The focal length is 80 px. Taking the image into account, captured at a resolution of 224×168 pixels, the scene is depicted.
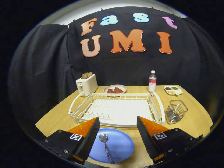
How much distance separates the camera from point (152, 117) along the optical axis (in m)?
0.295

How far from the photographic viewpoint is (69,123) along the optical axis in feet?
1.017

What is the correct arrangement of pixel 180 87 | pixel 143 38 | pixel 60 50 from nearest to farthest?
pixel 180 87, pixel 143 38, pixel 60 50

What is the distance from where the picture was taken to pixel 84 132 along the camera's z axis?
0.085m

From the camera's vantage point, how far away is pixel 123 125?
0.244 m

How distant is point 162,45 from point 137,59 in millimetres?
342

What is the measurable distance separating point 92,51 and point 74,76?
1.486 ft

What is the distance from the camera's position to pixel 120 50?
71.3cm

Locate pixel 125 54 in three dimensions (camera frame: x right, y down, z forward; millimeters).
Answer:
(133, -346, 719)

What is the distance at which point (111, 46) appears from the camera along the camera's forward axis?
72.7 centimetres

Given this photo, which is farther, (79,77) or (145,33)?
(79,77)

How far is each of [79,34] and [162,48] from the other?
3.432ft

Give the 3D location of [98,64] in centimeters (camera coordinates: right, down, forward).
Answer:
(-16.6, -26.3, 85.9)

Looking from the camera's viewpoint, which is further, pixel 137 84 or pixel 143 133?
pixel 137 84

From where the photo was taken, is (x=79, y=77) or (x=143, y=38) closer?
(x=143, y=38)

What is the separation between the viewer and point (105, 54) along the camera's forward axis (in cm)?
78.3

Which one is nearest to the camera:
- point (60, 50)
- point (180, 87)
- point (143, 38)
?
point (180, 87)

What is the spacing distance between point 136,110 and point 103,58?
0.693m

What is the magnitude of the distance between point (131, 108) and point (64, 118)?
16.23 inches

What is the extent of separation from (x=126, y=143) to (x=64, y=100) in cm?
62.3

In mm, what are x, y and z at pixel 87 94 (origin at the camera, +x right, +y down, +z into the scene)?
(-204, 98, 606)

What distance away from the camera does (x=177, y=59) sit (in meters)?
0.538

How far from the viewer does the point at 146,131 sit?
8.3 cm
